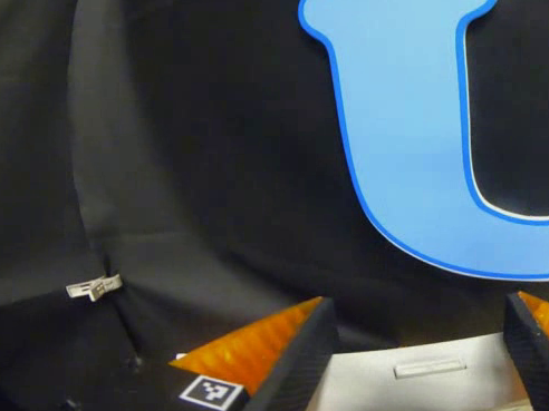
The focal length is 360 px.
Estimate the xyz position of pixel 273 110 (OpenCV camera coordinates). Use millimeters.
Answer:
(-4, -110, 365)

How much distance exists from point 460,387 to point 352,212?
253 millimetres

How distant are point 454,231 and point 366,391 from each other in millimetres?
199

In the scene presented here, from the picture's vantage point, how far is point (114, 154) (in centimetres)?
57.0

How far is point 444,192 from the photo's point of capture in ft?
0.895

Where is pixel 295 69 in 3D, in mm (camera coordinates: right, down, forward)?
(13, -145, 320)

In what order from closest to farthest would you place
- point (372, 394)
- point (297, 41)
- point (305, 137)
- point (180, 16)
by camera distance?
point (372, 394)
point (297, 41)
point (305, 137)
point (180, 16)

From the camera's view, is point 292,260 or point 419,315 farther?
point 292,260

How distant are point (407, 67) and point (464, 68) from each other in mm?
47

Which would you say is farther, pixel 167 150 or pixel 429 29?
pixel 167 150

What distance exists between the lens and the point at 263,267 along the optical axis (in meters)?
0.553

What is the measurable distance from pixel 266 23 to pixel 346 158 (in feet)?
0.571

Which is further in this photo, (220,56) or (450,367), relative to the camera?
(220,56)

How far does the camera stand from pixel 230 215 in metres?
0.529

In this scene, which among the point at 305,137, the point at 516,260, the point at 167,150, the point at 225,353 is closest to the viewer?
the point at 225,353

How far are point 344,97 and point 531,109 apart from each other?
15.8 centimetres

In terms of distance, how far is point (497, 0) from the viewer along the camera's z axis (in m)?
0.171

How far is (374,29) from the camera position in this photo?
0.798 ft

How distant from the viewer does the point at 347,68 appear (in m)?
0.277

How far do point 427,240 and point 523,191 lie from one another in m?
0.105

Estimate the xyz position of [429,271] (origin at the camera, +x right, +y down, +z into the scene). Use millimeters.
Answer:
(155, 82, 344)

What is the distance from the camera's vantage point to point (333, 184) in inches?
14.21

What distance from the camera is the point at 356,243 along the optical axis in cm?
38.8
